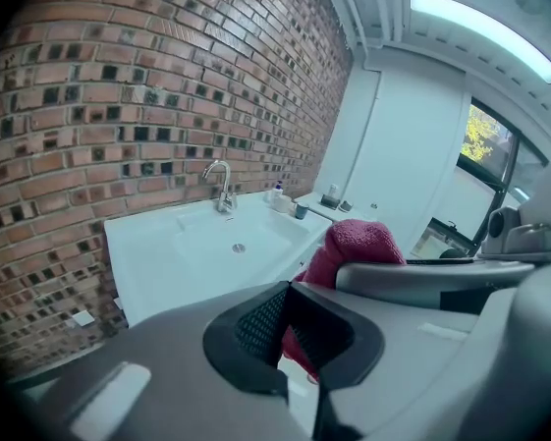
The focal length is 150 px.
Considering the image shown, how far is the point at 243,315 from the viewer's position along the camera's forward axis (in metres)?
0.07

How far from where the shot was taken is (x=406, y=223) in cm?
126.2

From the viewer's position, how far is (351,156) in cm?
142.4

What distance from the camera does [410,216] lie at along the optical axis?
122.3 cm

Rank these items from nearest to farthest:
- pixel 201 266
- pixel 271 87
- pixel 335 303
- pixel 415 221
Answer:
pixel 335 303 → pixel 201 266 → pixel 271 87 → pixel 415 221

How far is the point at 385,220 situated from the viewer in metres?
1.38

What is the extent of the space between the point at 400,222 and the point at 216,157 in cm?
177.9

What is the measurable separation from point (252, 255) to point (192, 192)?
1.272 ft

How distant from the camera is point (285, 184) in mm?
1216

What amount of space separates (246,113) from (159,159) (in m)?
0.43

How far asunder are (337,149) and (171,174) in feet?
5.29

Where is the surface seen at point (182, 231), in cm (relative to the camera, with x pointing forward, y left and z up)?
(53.5, 36.6, -4.5)

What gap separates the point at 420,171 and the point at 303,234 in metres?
1.44

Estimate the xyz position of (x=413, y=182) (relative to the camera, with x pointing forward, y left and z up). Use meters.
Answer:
(1.121, -1.406, 0.378)

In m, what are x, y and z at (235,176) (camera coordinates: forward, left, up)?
(0.765, 0.218, 0.236)

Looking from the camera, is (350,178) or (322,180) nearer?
(350,178)

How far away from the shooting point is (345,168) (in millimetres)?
1497

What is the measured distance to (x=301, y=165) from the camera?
49.98 inches

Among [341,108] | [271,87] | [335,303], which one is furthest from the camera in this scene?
[341,108]

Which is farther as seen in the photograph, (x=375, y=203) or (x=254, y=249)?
(x=375, y=203)

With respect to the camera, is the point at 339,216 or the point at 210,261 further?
the point at 339,216

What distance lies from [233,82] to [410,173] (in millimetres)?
1686

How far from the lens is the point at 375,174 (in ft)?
4.36
